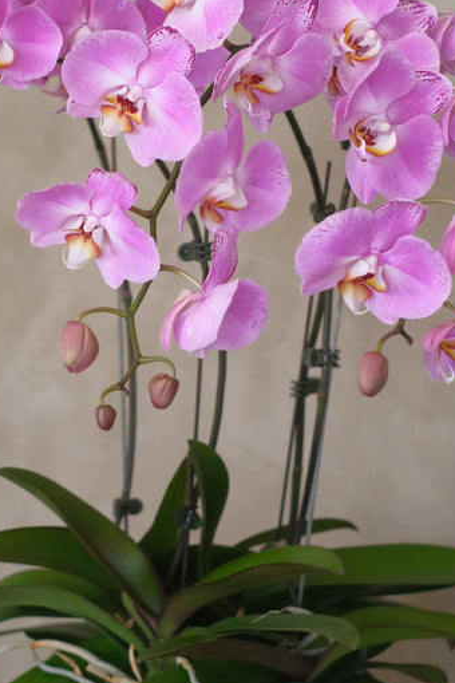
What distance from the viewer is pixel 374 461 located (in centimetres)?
134

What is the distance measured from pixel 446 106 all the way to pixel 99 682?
53 centimetres

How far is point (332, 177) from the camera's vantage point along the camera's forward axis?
1349 millimetres

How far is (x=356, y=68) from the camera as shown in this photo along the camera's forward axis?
87cm

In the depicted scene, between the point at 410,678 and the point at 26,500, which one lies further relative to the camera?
the point at 26,500

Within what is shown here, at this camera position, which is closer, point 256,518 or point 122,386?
point 122,386

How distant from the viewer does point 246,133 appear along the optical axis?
4.33ft

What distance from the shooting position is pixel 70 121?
1552mm

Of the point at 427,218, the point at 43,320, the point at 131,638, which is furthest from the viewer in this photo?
the point at 43,320

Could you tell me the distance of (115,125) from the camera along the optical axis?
83 centimetres

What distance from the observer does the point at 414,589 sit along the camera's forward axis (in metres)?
1.18

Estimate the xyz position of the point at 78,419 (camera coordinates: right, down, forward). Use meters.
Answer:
(-0.18, 0.09, 1.57)

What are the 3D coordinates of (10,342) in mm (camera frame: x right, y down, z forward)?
(-265, 1, 1626)

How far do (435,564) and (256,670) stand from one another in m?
0.19

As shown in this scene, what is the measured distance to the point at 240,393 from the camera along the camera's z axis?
143cm

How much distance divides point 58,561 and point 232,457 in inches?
14.9

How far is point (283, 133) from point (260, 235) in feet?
0.35

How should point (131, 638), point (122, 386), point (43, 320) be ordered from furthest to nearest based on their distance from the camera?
1. point (43, 320)
2. point (131, 638)
3. point (122, 386)

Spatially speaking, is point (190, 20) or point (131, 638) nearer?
point (190, 20)

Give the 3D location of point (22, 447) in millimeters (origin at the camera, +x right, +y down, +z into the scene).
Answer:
(-251, 130, 1630)

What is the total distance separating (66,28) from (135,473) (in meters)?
0.76

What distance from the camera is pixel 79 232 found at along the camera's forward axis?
84cm

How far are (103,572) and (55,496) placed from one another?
9cm
